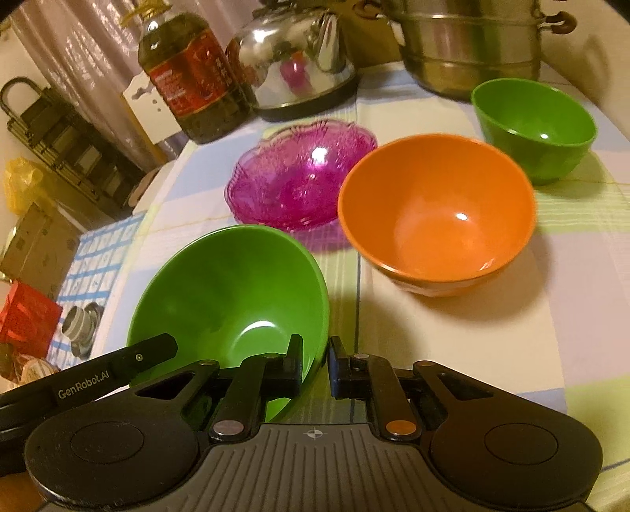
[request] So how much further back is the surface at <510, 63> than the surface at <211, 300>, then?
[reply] 6.0 cm
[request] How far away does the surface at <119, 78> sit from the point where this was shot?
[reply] 122.3 cm
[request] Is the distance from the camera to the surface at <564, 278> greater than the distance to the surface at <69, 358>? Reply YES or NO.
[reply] NO
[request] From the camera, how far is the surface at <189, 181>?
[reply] 49.5 cm
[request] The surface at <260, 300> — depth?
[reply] 21.0 cm
